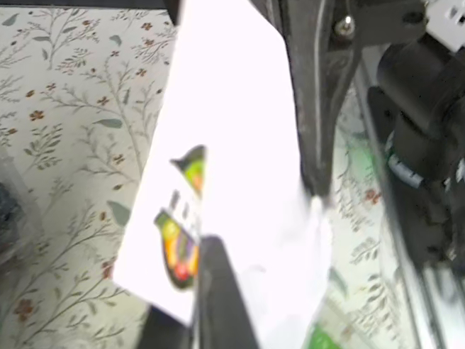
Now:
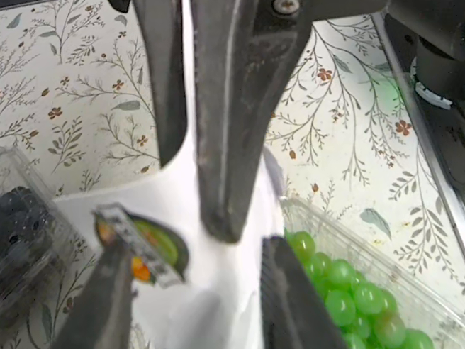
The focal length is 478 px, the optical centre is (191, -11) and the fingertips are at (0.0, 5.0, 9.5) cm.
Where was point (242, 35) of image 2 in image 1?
[323, 41]
